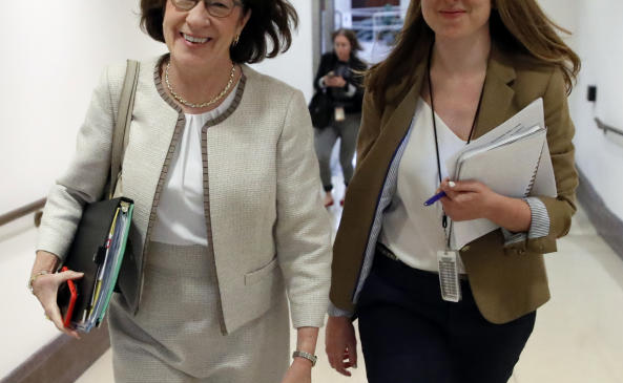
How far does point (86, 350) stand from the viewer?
396 centimetres

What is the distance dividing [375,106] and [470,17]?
32 centimetres

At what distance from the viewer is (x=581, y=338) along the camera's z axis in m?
4.24

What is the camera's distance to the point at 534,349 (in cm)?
410

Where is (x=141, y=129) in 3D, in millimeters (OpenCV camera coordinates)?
(-379, -138, 1789)

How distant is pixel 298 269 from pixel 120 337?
454mm

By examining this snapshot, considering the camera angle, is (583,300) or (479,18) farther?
(583,300)

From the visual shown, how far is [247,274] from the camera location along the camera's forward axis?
71.8 inches

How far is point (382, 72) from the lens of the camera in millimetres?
1955

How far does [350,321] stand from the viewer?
6.80 ft

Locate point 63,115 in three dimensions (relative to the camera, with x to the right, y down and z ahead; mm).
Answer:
(-1184, -361, 3836)

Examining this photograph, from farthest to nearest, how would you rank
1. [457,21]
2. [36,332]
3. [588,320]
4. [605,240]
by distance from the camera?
1. [605,240]
2. [588,320]
3. [36,332]
4. [457,21]

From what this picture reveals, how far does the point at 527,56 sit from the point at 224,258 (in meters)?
0.84

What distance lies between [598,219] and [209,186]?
558cm

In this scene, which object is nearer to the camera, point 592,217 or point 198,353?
point 198,353

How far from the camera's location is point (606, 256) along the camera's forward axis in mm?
5869

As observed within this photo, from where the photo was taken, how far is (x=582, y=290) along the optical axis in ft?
16.6

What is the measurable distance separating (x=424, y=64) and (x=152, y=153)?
685 mm

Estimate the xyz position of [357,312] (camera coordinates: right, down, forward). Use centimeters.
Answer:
(12, 31, 202)

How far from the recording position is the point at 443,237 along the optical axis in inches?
72.9

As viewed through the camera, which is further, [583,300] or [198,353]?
[583,300]

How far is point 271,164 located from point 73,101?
8.03 feet

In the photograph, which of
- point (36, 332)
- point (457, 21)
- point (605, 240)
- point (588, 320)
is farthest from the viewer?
point (605, 240)
